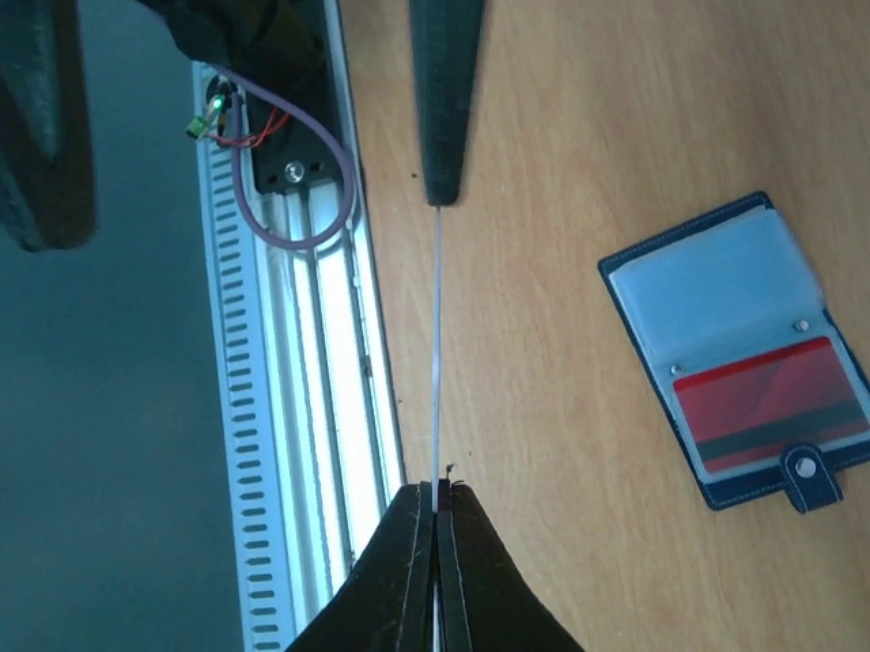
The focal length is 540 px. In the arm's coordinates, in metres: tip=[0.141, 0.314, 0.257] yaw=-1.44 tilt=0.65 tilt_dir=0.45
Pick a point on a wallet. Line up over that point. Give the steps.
Wallet: at (756, 376)
Going straight down, the gripper lands at: (434, 511)
Offset right in the image ≈ 0.126 m
Offset up in the image ≈ 0.036 m
Image right, in the arm's axes = (cos(yaw), sin(yaw)) = (cos(-1.44), sin(-1.44)) = (0.130, -0.991)
Image up, in the arm's axes = (-sin(yaw), cos(yaw)) = (0.991, 0.130)
Move = offset right × image right + offset up × image up = 0.126 × (0.130, -0.991) + 0.036 × (0.991, 0.130) = (0.052, -0.120) m
New position = tip + move = (0.141, 0.314) + (0.052, -0.120) = (0.193, 0.194) m
Length of the move = √(0.052² + (-0.120)²) = 0.131 m
Already lined up (within 0.02 m)? 0.131 ≥ 0.02, so no
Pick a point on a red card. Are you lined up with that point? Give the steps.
Red card: at (753, 406)
Going straight down, the gripper lands at: (434, 511)
Offset right in the image ≈ 0.124 m
Offset up in the image ≈ 0.019 m
Image right, in the arm's axes = (cos(yaw), sin(yaw)) = (cos(-1.44), sin(-1.44)) = (0.130, -0.991)
Image up, in the arm's axes = (-sin(yaw), cos(yaw)) = (0.991, 0.130)
Move = offset right × image right + offset up × image up = 0.124 × (0.130, -0.991) + 0.019 × (0.991, 0.130) = (0.035, -0.120) m
New position = tip + move = (0.141, 0.314) + (0.035, -0.120) = (0.176, 0.194) m
Length of the move = √(0.035² + (-0.120)²) = 0.125 m
Lined up (within 0.02 m)? 0.125 ≥ 0.02, so no
